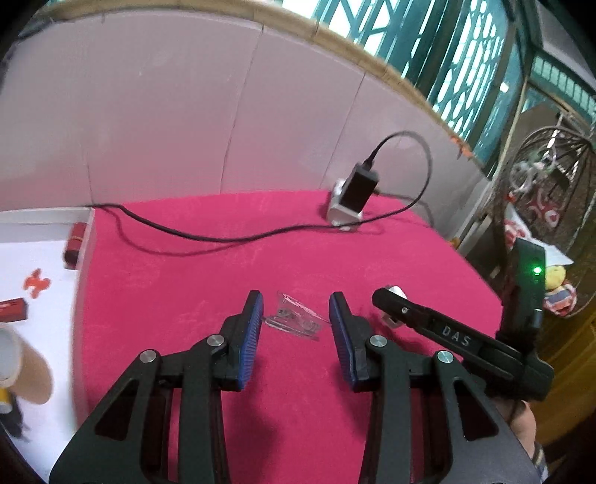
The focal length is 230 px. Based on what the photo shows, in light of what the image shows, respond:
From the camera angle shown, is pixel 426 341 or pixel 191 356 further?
pixel 426 341

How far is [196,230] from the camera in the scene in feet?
0.832

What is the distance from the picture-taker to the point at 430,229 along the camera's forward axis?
49.8 centimetres

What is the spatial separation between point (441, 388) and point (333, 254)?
0.839 feet

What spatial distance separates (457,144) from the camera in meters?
0.683

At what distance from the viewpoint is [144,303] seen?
164 mm

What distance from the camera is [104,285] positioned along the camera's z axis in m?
0.156

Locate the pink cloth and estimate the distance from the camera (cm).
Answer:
(261, 253), 26.0 cm

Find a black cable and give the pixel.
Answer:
(223, 239)

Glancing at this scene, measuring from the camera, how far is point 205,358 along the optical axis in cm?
6.5

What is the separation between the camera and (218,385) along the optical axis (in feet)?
0.202

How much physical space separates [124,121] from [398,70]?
772 millimetres

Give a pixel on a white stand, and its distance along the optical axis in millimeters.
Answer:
(345, 216), 346 millimeters

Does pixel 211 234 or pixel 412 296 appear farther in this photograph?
pixel 412 296

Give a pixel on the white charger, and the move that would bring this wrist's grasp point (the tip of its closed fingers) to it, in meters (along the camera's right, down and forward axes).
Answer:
[396,291], offset (0.094, 0.010, 0.065)

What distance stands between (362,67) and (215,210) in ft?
1.237

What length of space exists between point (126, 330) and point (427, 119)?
2.325 ft

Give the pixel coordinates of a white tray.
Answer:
[41,261]

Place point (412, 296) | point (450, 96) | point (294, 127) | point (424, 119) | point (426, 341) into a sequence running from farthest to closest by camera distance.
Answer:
1. point (450, 96)
2. point (424, 119)
3. point (294, 127)
4. point (412, 296)
5. point (426, 341)

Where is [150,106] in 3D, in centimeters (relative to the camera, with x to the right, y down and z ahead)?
(-16.4, -15.7, 18.8)

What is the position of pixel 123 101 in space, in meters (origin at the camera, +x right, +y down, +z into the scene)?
(-0.189, -0.158, 0.163)

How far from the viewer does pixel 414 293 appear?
291mm
